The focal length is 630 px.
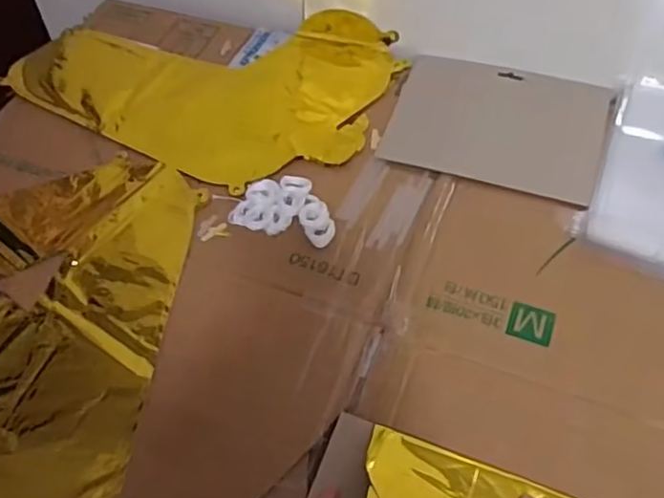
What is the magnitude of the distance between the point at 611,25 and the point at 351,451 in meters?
0.510

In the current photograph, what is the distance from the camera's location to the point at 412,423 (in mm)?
476

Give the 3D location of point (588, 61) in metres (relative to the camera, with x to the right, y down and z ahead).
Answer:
(0.259, -0.191, 0.715)

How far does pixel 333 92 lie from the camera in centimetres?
72.4

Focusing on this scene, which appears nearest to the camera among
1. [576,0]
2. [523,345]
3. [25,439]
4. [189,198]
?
[25,439]

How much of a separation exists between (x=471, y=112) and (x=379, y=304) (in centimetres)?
26.1

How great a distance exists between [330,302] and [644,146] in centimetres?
33.8

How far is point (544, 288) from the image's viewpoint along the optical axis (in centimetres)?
54.8

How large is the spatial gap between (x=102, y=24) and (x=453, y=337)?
575mm

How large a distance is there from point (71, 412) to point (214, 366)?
0.390 feet

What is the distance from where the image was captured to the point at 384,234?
1.895 ft

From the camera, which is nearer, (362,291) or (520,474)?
(520,474)

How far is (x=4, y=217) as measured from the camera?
23.38 inches

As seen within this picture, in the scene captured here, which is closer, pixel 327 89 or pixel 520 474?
pixel 520 474

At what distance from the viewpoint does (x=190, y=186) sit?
23.26 inches

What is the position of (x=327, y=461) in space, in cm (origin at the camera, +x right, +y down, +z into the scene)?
(-0.5, 15.5, 45.5)

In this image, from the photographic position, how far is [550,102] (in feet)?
2.325

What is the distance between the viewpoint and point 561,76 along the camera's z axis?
724 mm

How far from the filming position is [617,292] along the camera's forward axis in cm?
54.1

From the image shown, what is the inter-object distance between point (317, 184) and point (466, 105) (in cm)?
19.1

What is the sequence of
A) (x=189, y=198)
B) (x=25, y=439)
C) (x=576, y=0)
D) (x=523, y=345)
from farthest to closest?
(x=576, y=0), (x=189, y=198), (x=523, y=345), (x=25, y=439)

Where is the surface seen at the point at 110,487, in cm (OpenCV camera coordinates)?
(-16.4, 17.6, 43.8)

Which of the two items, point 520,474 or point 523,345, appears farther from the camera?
point 523,345
